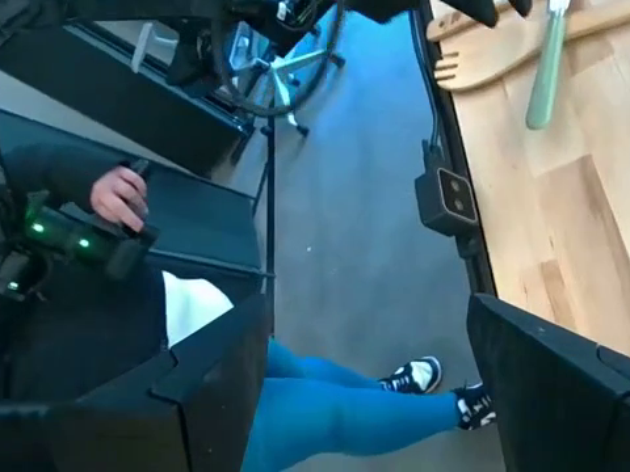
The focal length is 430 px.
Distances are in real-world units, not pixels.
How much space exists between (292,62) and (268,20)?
1793 mm

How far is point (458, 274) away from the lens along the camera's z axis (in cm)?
132.9

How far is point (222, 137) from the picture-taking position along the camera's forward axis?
9.652 feet

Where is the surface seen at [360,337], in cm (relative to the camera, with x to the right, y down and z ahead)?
(17.4, 38.6, 160.5)

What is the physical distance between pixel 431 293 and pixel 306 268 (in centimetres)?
72.7

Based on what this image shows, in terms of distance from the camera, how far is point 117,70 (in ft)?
8.158

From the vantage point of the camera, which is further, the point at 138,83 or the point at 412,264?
the point at 138,83

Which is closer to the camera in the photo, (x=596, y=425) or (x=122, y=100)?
(x=596, y=425)

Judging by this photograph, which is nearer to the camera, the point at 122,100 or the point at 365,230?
the point at 365,230

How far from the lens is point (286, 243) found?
217.9cm

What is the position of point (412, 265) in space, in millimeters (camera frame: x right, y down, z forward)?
(347, 104, 1489)

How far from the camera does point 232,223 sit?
2.427 m

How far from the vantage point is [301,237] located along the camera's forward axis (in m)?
2.091

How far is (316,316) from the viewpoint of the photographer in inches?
72.27

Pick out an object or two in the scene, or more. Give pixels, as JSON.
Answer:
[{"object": "person", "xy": [53, 302]}]

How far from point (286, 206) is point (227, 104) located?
43.55 inches

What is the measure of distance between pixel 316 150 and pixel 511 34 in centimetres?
181.1

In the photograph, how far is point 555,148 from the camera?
1.069 ft
